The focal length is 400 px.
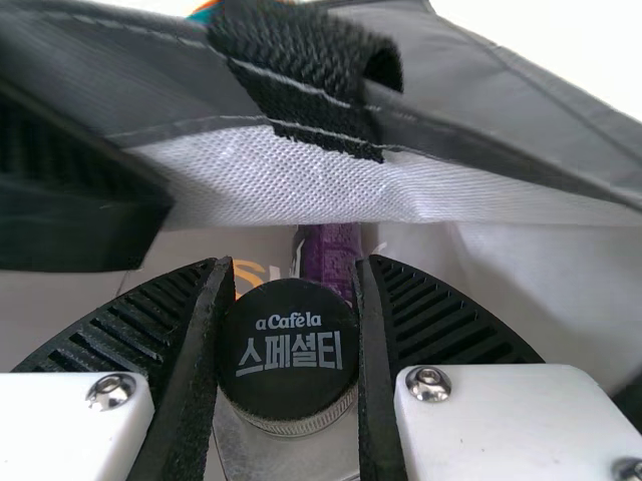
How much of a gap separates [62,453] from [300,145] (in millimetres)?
77

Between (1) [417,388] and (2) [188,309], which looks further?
(2) [188,309]

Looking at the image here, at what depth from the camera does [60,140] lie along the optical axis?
82 millimetres

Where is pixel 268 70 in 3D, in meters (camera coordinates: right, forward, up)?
(-0.011, 0.079, 0.034)

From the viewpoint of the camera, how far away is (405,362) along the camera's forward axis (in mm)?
75

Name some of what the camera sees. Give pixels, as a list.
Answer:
- purple can [329,261]

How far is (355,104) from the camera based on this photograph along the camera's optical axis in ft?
0.26

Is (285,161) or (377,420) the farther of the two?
(285,161)

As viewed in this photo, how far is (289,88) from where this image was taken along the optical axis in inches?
3.18

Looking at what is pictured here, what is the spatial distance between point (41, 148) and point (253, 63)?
0.04 meters

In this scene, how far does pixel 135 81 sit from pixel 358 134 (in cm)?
5.0

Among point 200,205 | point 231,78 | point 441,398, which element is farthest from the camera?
point 200,205

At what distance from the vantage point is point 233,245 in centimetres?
38.7

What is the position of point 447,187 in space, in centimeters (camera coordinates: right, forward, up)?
(3.3, 10.3, 1.4)

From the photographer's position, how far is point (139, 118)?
0.09 metres

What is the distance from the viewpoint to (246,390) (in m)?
0.10

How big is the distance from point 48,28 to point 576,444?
117 millimetres

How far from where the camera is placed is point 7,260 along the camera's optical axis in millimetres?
77
